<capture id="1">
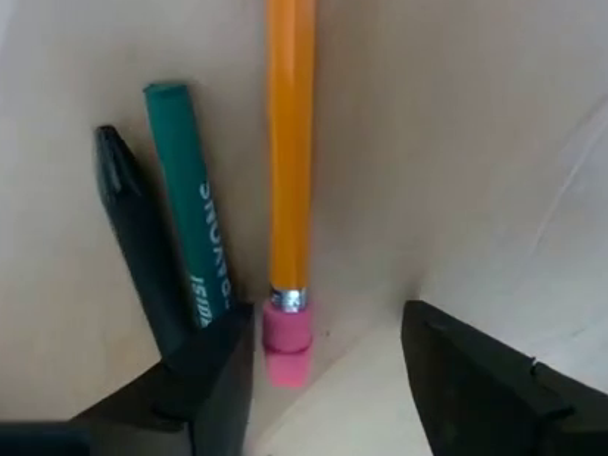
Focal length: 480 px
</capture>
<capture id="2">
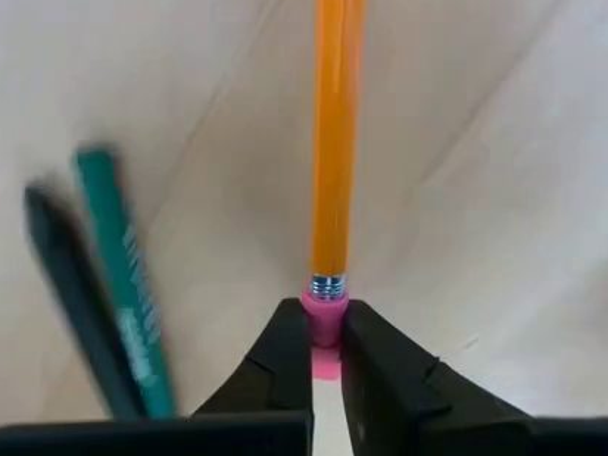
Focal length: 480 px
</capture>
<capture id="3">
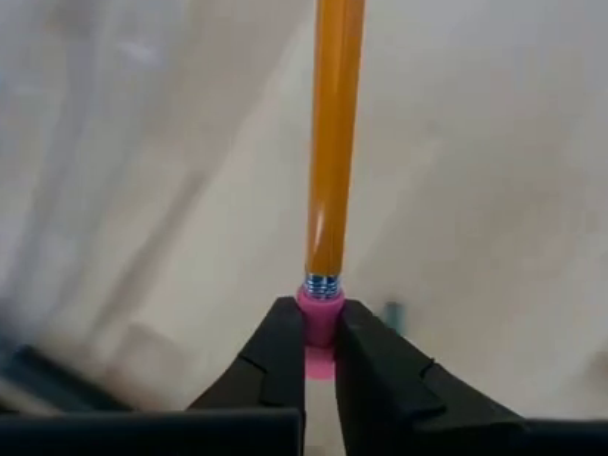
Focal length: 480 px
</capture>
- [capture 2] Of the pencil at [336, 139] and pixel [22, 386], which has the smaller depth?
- The pencil at [336, 139].
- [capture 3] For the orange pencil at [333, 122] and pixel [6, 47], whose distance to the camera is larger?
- Pixel [6, 47].
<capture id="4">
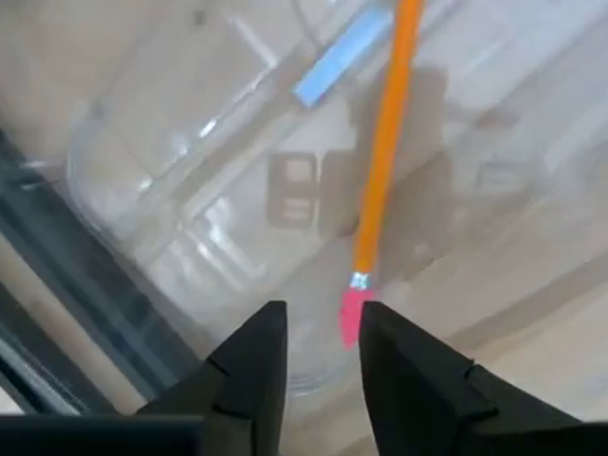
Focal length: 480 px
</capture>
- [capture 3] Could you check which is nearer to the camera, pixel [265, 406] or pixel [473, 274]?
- Pixel [265, 406].
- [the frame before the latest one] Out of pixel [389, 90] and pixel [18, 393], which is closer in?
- Pixel [389, 90].
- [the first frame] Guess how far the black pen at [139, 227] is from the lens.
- 9.4 cm.
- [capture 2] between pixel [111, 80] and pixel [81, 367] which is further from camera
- Pixel [81, 367].
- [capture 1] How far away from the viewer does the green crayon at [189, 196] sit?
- 9.2 cm.
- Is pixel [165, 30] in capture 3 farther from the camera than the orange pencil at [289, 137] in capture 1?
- Yes.
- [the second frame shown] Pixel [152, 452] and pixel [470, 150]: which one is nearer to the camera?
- Pixel [152, 452].
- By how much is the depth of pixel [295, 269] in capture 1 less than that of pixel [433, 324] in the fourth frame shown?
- 9.0 cm.
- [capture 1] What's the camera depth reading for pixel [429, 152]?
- 9.1 cm.
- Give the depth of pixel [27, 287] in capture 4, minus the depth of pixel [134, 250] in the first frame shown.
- 11.8 cm.
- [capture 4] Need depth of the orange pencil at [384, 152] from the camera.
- 17.9 cm.
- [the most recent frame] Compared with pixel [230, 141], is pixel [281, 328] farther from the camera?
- No.
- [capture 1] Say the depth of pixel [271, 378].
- 11.6 cm.
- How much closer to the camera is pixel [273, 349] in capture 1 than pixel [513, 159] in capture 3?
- 14.0 cm.
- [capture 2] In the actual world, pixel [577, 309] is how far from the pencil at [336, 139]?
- 8.0 cm.
